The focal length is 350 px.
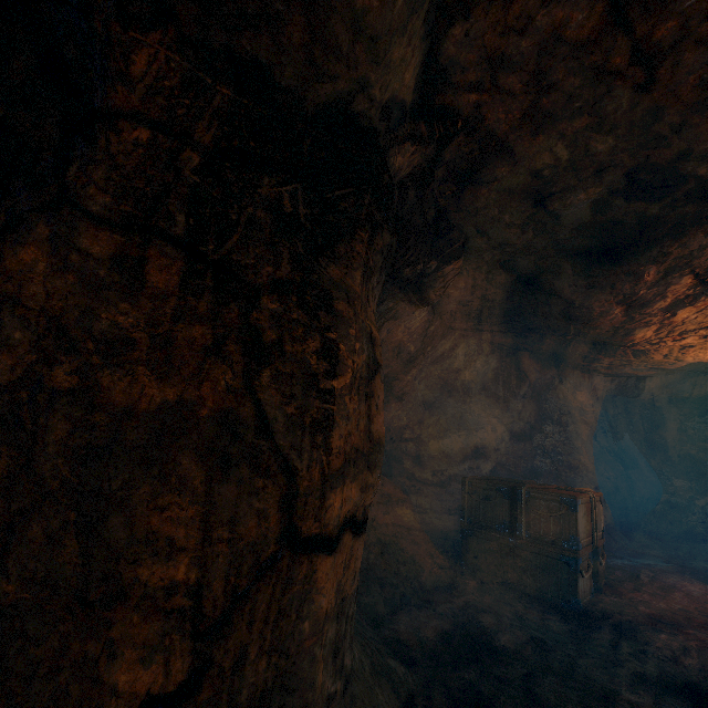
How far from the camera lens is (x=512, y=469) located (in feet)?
36.6

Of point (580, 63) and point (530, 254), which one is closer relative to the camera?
point (580, 63)

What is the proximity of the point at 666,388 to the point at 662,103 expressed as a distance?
36.8ft

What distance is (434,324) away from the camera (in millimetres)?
7652

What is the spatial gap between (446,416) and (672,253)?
6746 millimetres

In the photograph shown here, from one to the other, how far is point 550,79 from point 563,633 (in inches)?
254

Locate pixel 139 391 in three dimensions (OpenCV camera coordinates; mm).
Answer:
(-1154, 200, 1909)

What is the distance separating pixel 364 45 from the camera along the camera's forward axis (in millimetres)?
2109

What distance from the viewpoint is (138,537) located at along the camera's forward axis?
1670 millimetres

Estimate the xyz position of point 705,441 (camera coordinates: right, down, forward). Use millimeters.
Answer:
(11867, 2972, 11961)

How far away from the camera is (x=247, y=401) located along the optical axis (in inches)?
74.1

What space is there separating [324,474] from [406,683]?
2.89 m

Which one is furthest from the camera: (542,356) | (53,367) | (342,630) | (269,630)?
(542,356)

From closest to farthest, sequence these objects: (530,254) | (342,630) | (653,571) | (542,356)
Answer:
(342,630), (530,254), (653,571), (542,356)

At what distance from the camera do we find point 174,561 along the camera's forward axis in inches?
63.9

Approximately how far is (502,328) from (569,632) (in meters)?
5.75

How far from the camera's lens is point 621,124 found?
3.16 m

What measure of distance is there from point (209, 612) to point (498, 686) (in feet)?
11.7

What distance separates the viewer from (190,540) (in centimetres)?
165

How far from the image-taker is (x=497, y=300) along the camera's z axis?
266 inches

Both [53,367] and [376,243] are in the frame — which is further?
[376,243]

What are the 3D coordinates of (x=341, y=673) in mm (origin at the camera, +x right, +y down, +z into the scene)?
(-82, 2067, 2293)

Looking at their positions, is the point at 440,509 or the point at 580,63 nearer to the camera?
the point at 580,63
